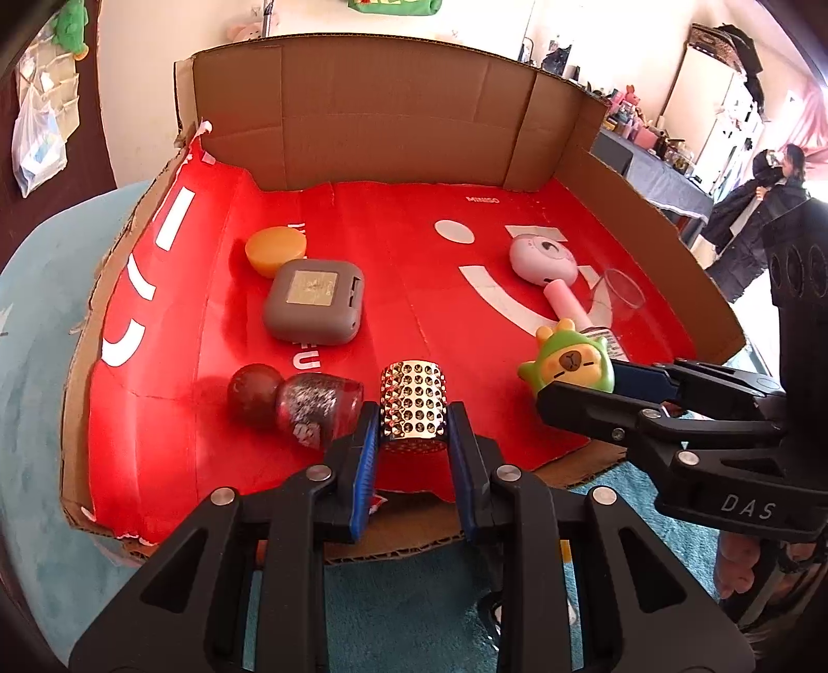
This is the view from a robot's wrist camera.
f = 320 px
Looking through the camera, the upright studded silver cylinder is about 10.7 cm away.
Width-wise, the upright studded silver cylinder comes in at 2.4 cm.
